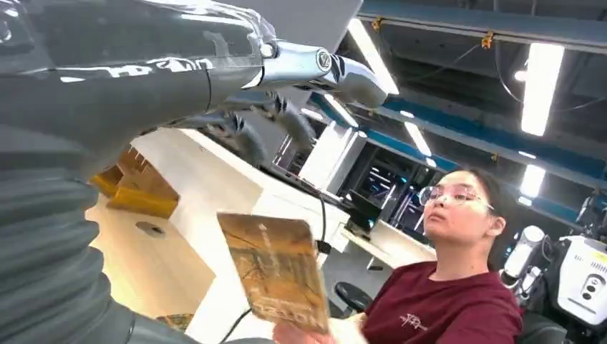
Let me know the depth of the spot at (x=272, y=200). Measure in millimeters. ~342 millimeters
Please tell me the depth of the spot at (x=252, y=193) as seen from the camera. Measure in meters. ~0.596 meters
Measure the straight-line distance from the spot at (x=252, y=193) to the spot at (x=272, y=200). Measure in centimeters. ~26.4 centimeters
